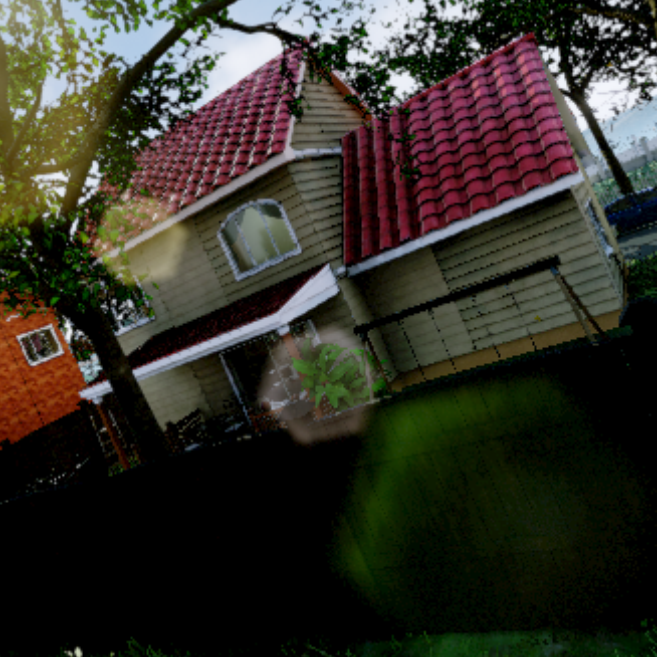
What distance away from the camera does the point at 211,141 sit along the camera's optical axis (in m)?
17.3

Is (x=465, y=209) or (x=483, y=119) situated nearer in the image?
(x=465, y=209)

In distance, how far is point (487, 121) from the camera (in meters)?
15.4

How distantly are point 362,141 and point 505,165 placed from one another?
4.62 m

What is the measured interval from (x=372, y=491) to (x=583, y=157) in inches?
626

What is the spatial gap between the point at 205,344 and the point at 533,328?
7.19 metres

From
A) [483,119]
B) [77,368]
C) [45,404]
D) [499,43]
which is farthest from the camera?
[77,368]

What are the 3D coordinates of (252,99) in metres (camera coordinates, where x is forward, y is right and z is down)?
(17.11, -2.11, -6.25)

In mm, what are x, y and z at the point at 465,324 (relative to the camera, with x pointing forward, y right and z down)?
(15595, 3017, -140)

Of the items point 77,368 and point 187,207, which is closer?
point 187,207

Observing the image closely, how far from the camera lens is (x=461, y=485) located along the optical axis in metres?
5.97

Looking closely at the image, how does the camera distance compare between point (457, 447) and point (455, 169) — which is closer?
point (457, 447)

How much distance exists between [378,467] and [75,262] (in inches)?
137

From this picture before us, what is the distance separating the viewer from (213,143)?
55.0 feet

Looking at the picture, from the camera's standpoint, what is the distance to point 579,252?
564 inches

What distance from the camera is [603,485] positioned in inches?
217

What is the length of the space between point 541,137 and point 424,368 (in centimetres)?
575

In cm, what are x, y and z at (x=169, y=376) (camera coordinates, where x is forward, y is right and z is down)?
(1794, -458, 135)

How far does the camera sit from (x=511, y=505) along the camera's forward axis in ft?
19.2

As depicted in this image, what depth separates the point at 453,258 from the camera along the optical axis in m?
15.3

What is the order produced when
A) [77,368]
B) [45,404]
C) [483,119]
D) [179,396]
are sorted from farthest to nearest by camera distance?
[77,368] > [45,404] > [179,396] > [483,119]

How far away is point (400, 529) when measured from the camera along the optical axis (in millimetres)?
6314

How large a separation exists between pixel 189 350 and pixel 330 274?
3.83 meters
